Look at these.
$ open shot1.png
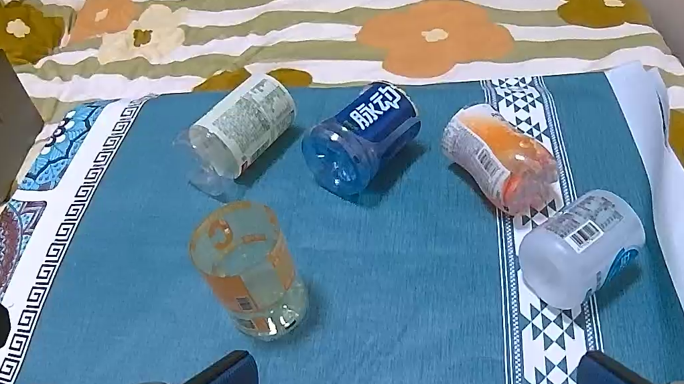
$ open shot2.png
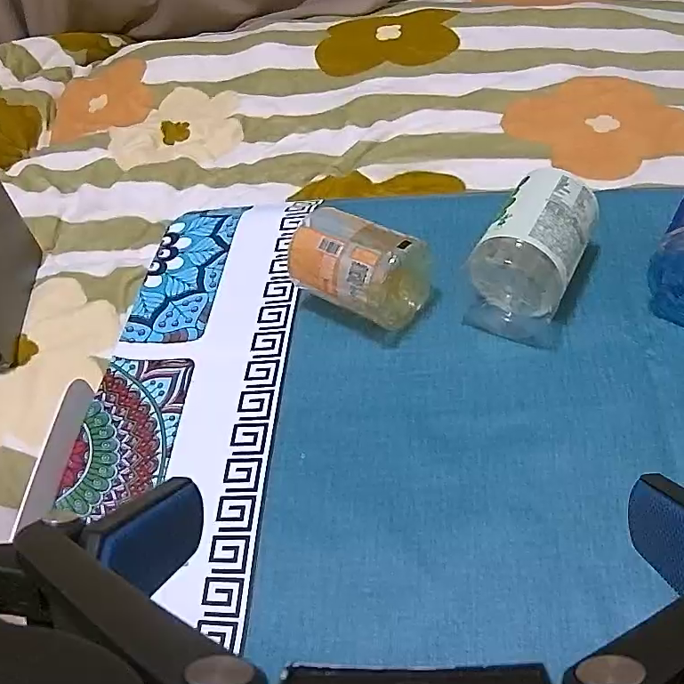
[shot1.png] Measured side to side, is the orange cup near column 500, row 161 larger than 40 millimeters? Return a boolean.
true
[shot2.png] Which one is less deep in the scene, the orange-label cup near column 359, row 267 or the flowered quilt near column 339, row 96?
the orange-label cup
